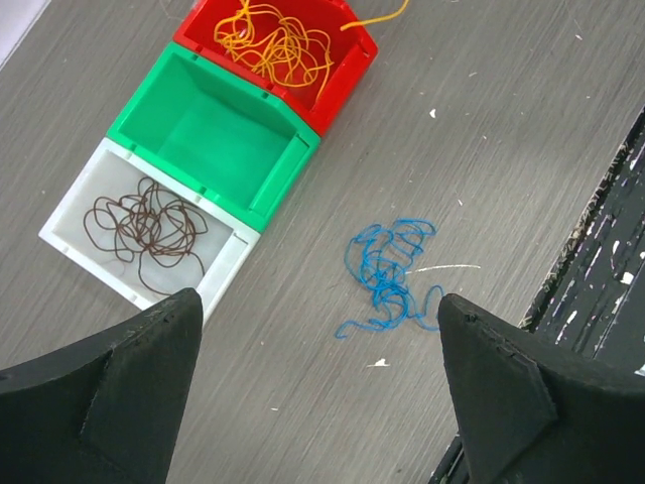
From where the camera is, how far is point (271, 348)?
0.467 meters

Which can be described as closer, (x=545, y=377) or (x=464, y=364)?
(x=545, y=377)

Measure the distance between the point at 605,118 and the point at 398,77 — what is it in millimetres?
228

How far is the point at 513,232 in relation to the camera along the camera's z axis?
1.504ft

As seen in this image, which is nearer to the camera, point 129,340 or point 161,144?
point 129,340

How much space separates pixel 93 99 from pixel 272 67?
0.232 meters

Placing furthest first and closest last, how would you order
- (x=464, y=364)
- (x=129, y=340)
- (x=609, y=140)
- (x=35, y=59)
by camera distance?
1. (x=35, y=59)
2. (x=609, y=140)
3. (x=464, y=364)
4. (x=129, y=340)

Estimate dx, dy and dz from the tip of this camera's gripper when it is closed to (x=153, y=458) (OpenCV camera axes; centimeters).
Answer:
(-4.0, 3.5, -4.2)

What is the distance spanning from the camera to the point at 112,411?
0.284 ft

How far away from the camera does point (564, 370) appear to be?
7.6cm

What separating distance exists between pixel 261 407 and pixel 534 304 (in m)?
0.304

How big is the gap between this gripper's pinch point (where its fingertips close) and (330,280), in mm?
324

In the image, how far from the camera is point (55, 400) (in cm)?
6.9

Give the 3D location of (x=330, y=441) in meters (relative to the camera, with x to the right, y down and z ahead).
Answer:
(0.008, 0.205, 0.445)

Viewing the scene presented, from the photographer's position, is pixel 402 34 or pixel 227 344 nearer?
pixel 227 344

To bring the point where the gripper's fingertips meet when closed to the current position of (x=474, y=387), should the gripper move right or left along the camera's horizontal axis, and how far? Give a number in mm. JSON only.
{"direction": "right", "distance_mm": 40}

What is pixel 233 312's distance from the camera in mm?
478

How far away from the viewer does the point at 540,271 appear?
449 millimetres

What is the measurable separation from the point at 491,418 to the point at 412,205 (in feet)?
1.273

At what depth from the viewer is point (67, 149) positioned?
0.534 metres

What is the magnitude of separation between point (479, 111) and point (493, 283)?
192 millimetres

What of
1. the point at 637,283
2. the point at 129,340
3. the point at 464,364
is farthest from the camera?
the point at 637,283

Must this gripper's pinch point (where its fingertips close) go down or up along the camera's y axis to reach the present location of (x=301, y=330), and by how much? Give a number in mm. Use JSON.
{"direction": "down", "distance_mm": 76}

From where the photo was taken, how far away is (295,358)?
0.463 m

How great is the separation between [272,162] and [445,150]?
7.65 inches

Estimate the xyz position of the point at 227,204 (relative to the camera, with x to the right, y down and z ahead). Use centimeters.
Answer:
(-9.2, -3.7, 42.5)

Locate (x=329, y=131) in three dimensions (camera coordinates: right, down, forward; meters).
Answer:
(0.008, -0.126, 0.500)
